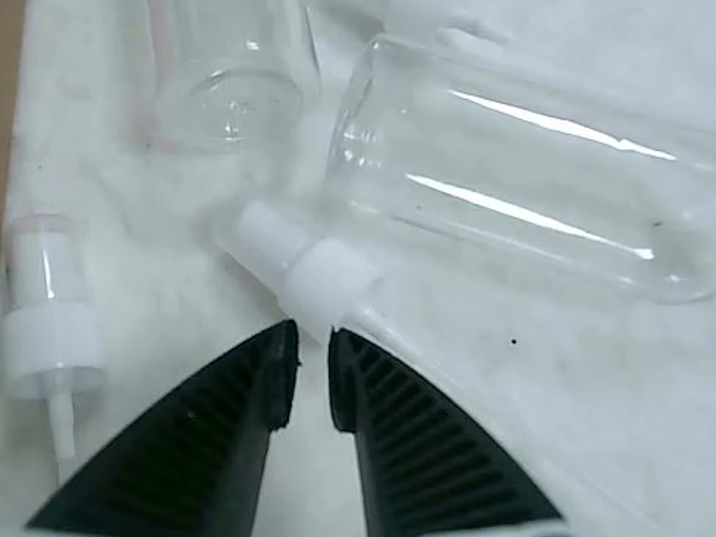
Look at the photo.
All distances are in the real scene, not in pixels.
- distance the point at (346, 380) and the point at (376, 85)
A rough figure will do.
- 105 millimetres.
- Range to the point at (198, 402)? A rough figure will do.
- 113 millimetres.
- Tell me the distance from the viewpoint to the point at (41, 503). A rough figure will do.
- 159 millimetres.
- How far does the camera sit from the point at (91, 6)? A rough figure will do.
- 212 millimetres.
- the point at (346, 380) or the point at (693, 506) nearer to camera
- The point at (346, 380).
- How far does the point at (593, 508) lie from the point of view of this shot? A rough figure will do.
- 162 millimetres.
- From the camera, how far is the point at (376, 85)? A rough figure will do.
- 200 millimetres.
